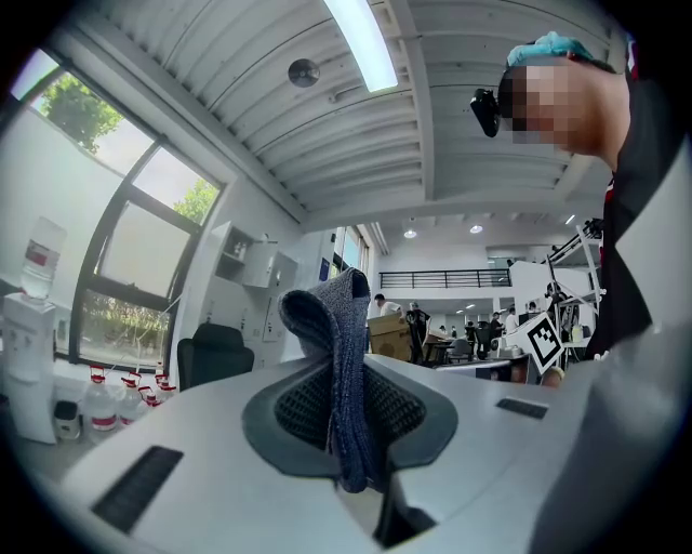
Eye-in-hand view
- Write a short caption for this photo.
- Gripper holding dark fabric in a bright workshop
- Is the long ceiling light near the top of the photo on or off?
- On
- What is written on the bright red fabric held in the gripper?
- The fabric is dark blue-grey, not red.
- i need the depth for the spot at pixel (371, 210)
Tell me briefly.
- Maybe 2.10 metres.
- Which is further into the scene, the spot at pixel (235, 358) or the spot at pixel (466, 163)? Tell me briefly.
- The more distant is the spot at pixel (466, 163).
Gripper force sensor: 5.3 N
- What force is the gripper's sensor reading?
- The gripper's force sensor reads 5.3 N.
